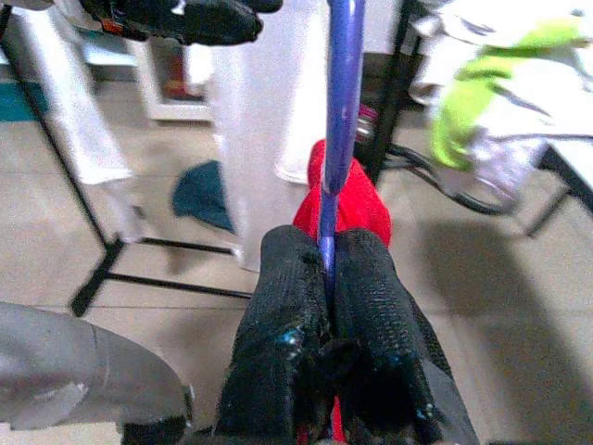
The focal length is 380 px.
<question>What's the depth of the spot at pixel (321, 222) in this frame, in millimeters?</question>
<answer>88</answer>
<question>Depth to the spot at pixel (251, 199), please. Use millimeters.</question>
<answer>718</answer>
<question>Is the spot at pixel (119, 359) more in the foreground than the spot at pixel (18, 351)? Yes or no?</question>
<answer>no</answer>
<question>What's the range from the camera to the spot at pixel (68, 292), in millimeters?</question>
<answer>989</answer>
<question>Which one is less deep in the scene, the spot at pixel (142, 350) or the spot at pixel (496, 411)?</question>
<answer>spot at pixel (142, 350)</answer>
<question>Say how far the spot at pixel (119, 359) is from the spot at pixel (142, 350). Use millimeters.</question>
<answer>49</answer>
